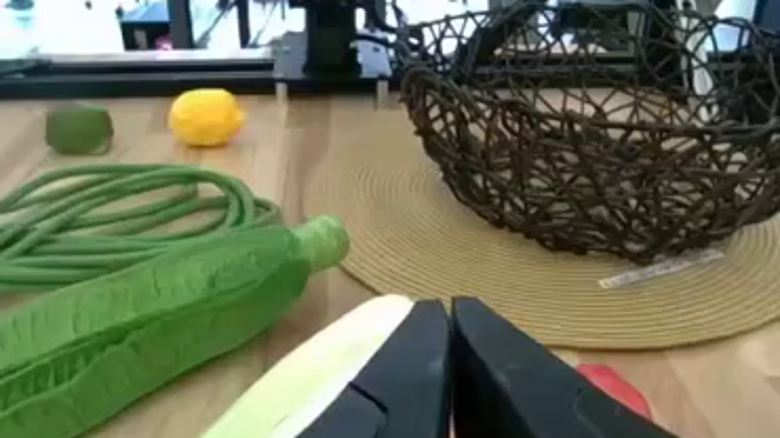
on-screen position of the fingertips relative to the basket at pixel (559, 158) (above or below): below
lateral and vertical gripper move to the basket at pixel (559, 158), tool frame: right by 92 mm and down by 51 mm
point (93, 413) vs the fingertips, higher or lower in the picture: lower
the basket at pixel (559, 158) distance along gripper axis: 289 mm
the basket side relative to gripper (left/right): right
